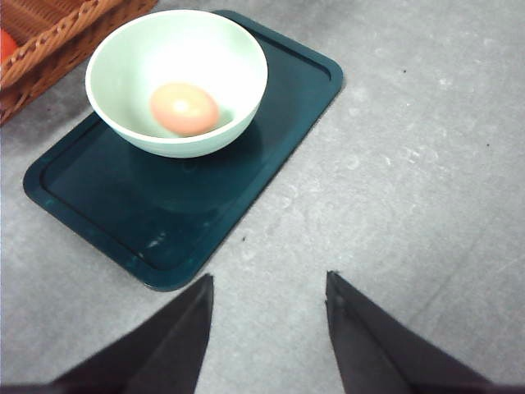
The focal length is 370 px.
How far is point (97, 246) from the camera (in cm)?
27.3
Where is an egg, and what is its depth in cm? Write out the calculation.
Location: (184, 108)
Endpoints: (149, 109), (219, 109)
Span in pixels = 219 − 149 = 70 px
Physical span ≈ 5.5 cm
Depth = focal length × physical span ÷ span in pixels = 370 × 5.5 ÷ 70 = 29.1 cm
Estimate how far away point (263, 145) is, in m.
0.324
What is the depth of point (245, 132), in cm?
33.0
